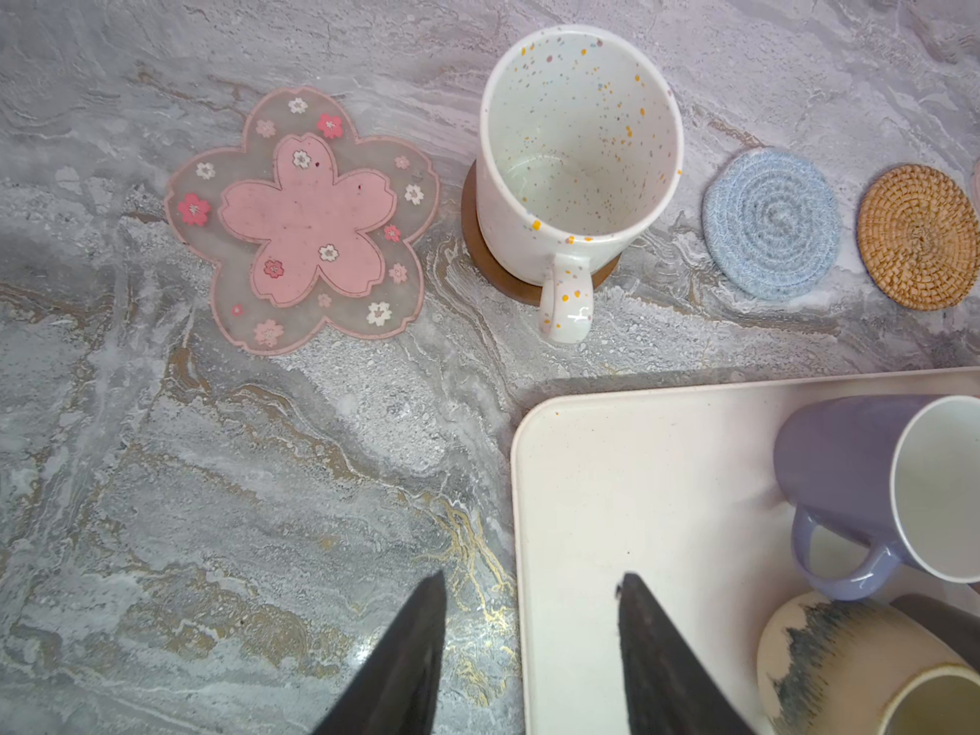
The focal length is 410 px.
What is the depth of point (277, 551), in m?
0.24
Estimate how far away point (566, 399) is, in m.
0.25
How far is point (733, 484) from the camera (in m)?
0.28
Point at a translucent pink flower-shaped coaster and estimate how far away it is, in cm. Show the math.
Pixel: (305, 222)
Edge pixels: (258, 103), (368, 338)
Span in pixels = √((368 - 258)² + (338 - 103)²) = 259 px
Actual span ≈ 15.1 cm
Distance from the camera = focal length · actual span / span in pixels = 410 · 15.1 / 259 = 23.9 cm
